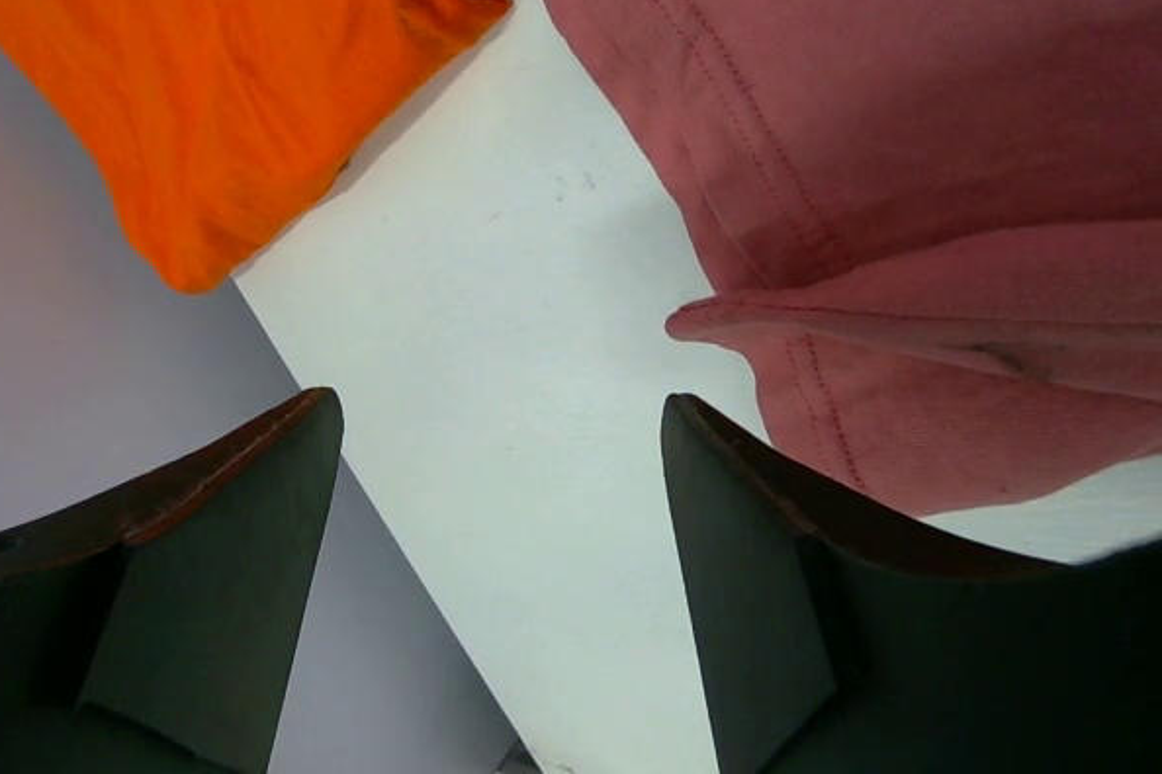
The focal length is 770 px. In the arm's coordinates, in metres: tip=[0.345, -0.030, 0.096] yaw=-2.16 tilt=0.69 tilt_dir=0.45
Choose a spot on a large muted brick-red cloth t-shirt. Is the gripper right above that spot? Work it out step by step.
Large muted brick-red cloth t-shirt: at (877, 49)
Where the gripper would land: (689, 248)
Error right in the image ≈ 0.038 m
Error up in the image ≈ 0.059 m
Image right, in the arm's axes = (cos(yaw), sin(yaw)) = (cos(-2.16), sin(-2.16)) = (-0.556, -0.831)
Image up, in the arm's axes = (-sin(yaw), cos(yaw)) = (0.831, -0.556)
Move = error right × image right + error up × image up = 0.038 × (-0.556, -0.831) + 0.059 × (0.831, -0.556) = (0.028, -0.064) m
Target = tip + move = (0.345, -0.030) + (0.028, -0.064) = (0.373, -0.094) m
Length of the move = √(0.028² + (-0.064)²) = 0.070 m
Lined up (within 0.02 m)? 0.070 ≥ 0.02, so no
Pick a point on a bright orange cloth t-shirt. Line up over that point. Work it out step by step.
Bright orange cloth t-shirt: at (225, 2)
Where the gripper would land: (689, 248)
Error right in the image ≈ -0.166 m
Error up in the image ≈ 0.049 m
Image right, in the arm's axes = (cos(yaw), sin(yaw)) = (cos(-2.16), sin(-2.16)) = (-0.556, -0.831)
Image up, in the arm's axes = (-sin(yaw), cos(yaw)) = (0.831, -0.556)
Move = error right × image right + error up × image up = -0.166 × (-0.556, -0.831) + 0.049 × (0.831, -0.556) = (0.133, 0.111) m
Target = tip + move = (0.345, -0.030) + (0.133, 0.111) = (0.478, 0.081) m
Length of the move = √(0.133² + 0.111²) = 0.173 m
Lined up to begin with (within 0.02 m)? 0.173 ≥ 0.02, so no
